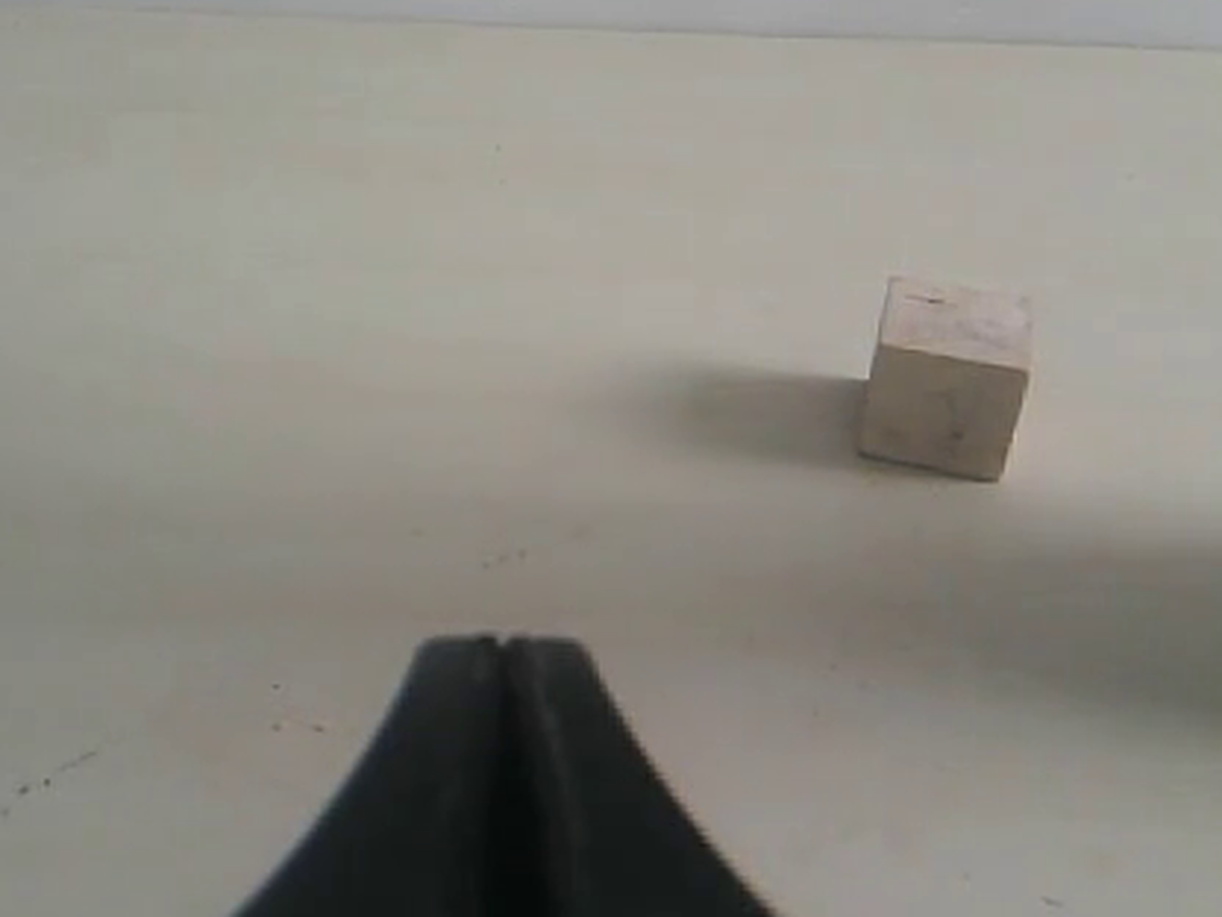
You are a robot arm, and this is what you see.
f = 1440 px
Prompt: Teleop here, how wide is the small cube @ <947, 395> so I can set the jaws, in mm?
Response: 40

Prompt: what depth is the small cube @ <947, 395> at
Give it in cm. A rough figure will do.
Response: 40

